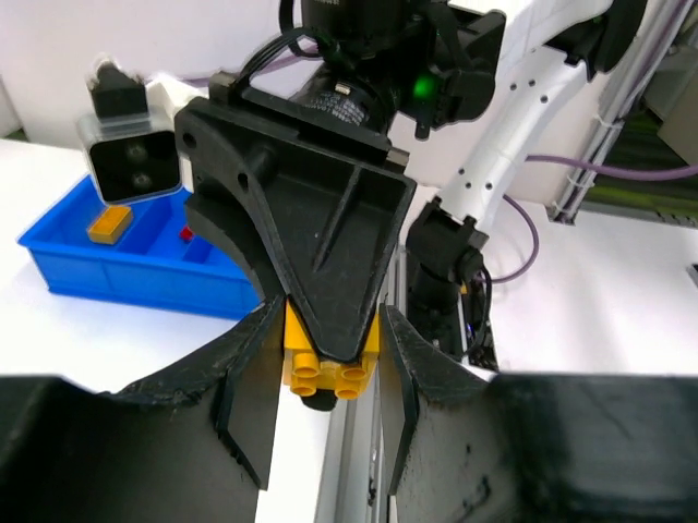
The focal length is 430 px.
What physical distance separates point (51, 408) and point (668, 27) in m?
0.767

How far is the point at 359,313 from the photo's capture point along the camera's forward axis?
5.53 inches

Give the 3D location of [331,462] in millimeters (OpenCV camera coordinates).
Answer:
(-18, 193, 417)

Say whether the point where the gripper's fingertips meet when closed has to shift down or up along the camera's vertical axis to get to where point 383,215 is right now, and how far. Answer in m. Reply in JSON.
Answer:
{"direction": "up", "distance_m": 0.036}

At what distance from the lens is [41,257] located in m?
0.485

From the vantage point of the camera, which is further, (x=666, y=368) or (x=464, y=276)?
(x=666, y=368)

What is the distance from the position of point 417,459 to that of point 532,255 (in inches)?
27.06

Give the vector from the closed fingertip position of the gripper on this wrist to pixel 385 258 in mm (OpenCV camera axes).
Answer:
(19, -19, 6)

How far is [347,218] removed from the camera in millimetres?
163

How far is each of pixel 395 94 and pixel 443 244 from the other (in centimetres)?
25.6

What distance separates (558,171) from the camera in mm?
759

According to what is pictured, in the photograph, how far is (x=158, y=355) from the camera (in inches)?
18.98

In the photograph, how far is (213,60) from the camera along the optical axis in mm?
703

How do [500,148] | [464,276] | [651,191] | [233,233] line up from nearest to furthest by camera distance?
[233,233], [500,148], [464,276], [651,191]

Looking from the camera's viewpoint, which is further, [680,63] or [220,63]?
[680,63]

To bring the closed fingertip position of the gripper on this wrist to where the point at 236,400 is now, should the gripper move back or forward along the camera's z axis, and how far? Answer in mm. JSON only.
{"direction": "back", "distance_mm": 69}

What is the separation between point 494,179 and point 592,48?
148 millimetres

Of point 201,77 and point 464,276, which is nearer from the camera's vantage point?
point 464,276

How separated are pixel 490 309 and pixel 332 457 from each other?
300mm

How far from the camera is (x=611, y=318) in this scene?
0.608 m

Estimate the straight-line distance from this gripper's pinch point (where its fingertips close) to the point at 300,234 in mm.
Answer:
30

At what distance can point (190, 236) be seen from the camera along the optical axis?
61.0cm

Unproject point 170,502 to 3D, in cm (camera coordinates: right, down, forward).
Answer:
(-2.5, 3.3, 6.0)

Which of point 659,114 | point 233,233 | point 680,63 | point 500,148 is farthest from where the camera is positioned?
point 659,114

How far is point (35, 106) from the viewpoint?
2.594 feet

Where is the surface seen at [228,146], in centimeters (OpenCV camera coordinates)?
(-4.6, -4.6, 16.4)

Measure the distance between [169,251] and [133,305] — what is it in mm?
102
